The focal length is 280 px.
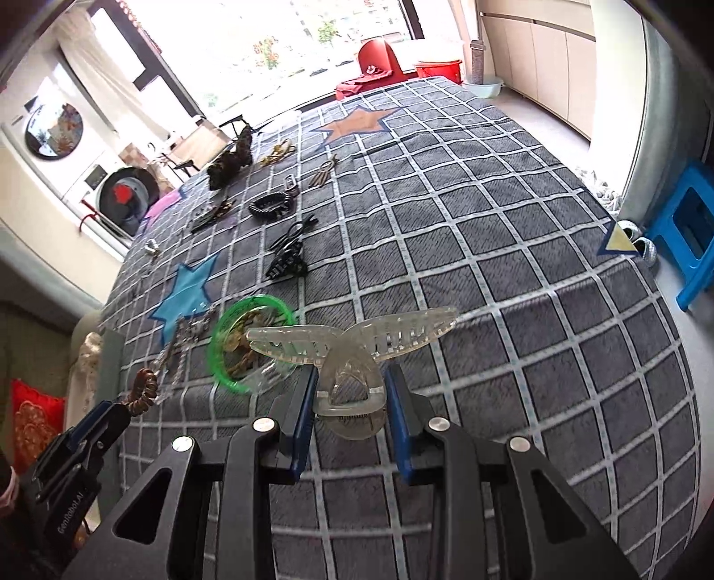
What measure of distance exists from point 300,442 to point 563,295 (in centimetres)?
17.4

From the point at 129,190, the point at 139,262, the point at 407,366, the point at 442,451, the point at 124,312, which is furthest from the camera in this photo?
the point at 129,190

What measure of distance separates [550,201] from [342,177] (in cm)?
21.2

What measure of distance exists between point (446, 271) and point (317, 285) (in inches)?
3.78

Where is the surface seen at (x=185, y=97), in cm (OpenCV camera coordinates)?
(-123.8, -157.7, 134.3)

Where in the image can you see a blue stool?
(687, 232)

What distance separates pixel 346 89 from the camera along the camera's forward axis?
1196 mm

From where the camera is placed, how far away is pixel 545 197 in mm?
177

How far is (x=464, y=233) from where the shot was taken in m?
0.188

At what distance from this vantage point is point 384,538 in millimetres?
110

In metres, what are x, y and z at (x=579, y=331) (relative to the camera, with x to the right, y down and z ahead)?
(0.142, 0.016, 0.125)

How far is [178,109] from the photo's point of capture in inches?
54.44

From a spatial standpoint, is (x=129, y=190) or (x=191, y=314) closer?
(x=191, y=314)

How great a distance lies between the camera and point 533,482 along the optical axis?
49mm

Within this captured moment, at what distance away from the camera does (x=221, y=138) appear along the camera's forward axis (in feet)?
4.650

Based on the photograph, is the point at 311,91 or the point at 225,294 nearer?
the point at 225,294

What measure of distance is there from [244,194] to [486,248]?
1.042ft

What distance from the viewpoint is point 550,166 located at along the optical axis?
19.1 cm
